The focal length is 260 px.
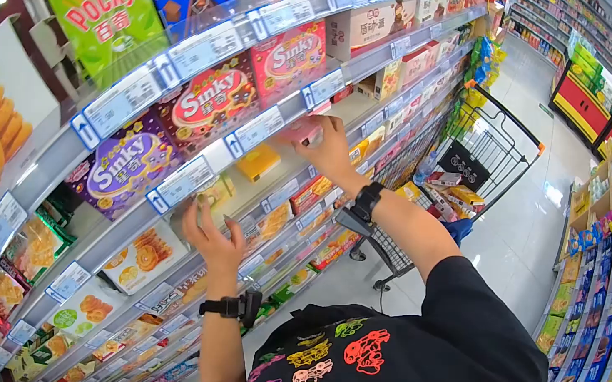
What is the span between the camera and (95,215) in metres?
0.297

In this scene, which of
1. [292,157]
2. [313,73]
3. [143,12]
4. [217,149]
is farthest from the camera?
[292,157]

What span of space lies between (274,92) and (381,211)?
0.257 m

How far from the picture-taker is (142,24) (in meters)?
0.164

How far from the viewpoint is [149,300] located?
42.7 centimetres

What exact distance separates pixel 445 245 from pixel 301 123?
14.09 inches

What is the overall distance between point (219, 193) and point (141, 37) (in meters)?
0.353

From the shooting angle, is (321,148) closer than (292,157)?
Yes

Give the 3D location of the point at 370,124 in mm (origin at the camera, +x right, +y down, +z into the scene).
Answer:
(169, -171, 636)

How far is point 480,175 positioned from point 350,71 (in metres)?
0.931

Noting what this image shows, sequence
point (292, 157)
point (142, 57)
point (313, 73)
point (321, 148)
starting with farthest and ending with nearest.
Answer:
point (292, 157)
point (321, 148)
point (313, 73)
point (142, 57)

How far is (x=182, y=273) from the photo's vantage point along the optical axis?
465 mm

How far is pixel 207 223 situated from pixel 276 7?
1.006ft

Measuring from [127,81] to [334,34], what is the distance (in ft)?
1.201

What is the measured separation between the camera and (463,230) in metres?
0.714

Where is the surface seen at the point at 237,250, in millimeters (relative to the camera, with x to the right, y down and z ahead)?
(-109, 96, 396)

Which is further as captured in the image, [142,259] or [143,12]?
[142,259]

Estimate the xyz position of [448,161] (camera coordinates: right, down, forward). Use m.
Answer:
(0.698, -0.141, 1.114)

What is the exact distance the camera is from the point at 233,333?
1.202 ft

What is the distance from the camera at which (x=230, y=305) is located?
1.261 ft

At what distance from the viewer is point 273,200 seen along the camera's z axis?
530 mm

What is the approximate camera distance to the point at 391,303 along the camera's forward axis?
129.0 cm
